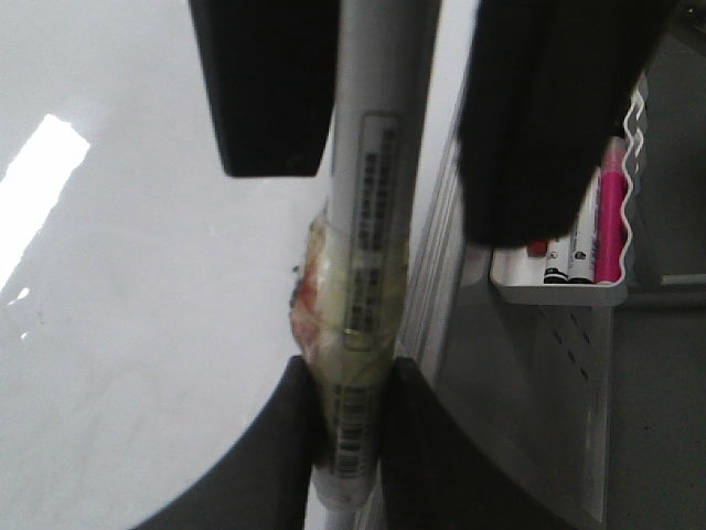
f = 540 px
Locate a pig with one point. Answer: No pig in view, so I can't say.
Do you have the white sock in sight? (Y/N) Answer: N
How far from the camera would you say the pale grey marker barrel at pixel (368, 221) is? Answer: Maybe 7.7 centimetres.
